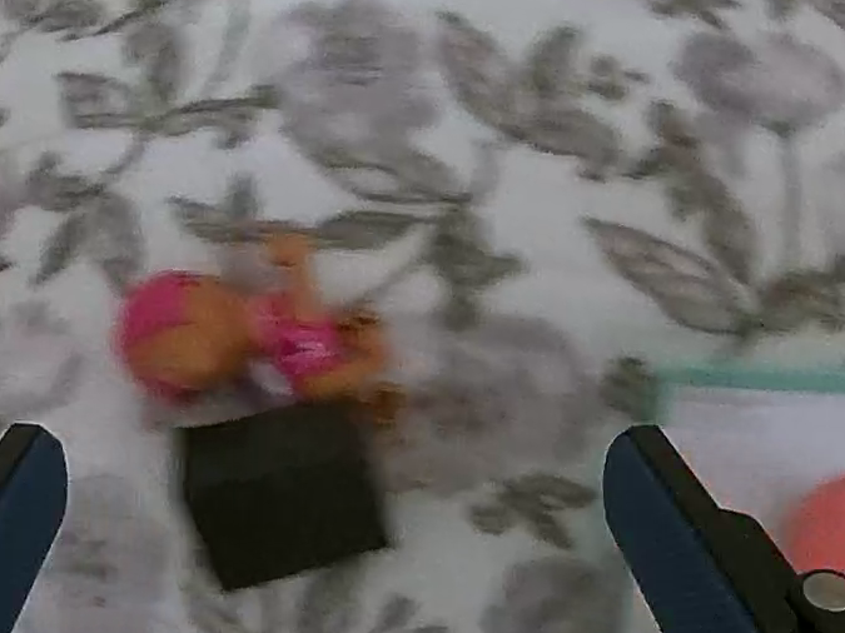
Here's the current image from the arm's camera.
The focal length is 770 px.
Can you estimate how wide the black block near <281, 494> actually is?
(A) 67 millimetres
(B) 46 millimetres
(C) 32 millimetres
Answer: (B) 46 millimetres
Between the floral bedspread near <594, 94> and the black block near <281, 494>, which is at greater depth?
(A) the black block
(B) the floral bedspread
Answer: (B) the floral bedspread
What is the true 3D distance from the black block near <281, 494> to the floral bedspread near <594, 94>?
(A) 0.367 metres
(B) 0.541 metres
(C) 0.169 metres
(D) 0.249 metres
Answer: (C) 0.169 metres
